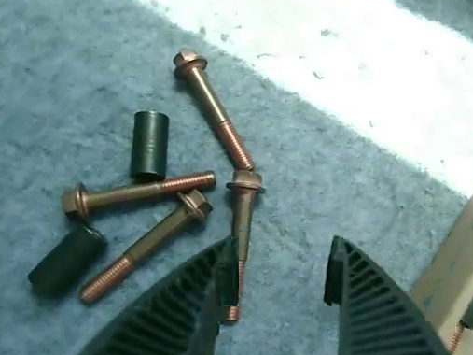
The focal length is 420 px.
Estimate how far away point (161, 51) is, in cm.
24.7
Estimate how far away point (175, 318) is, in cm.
9.2
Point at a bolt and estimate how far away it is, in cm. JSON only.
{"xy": [189, 63], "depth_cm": 23.0}
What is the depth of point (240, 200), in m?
0.215
